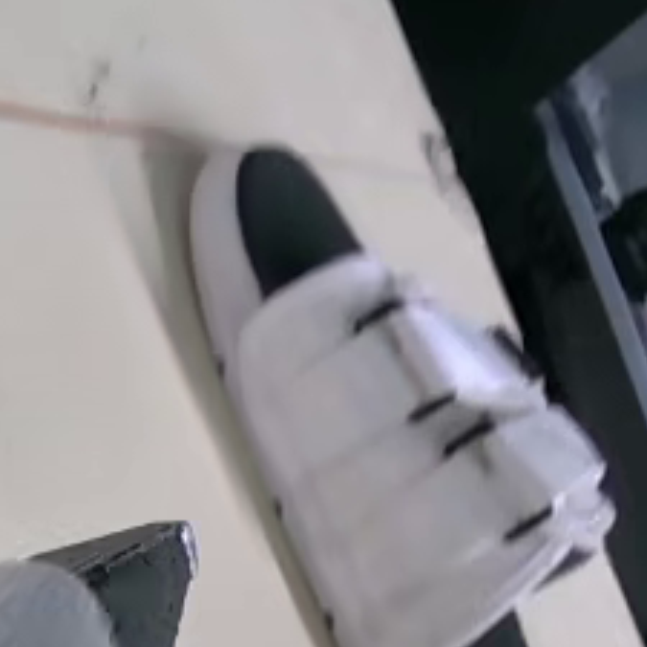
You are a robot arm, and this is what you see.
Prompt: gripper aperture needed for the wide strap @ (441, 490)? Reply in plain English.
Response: The wide strap @ (441, 490): about 10.2 centimeters.

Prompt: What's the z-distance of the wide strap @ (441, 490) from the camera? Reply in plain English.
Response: Roughly 29.5 centimeters from the viewpoint.

